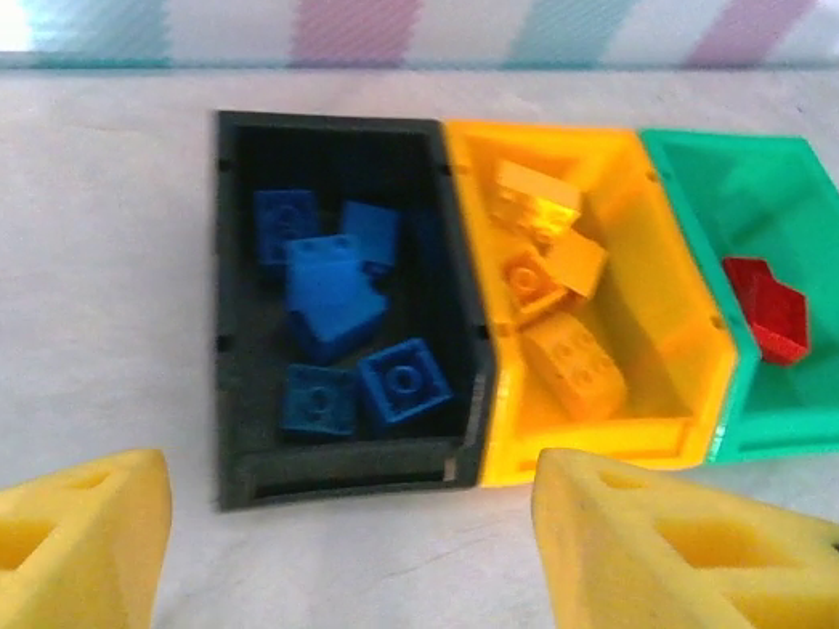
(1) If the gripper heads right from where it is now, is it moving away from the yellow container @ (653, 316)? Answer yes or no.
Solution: no
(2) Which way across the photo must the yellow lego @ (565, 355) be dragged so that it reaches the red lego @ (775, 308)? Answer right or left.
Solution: right
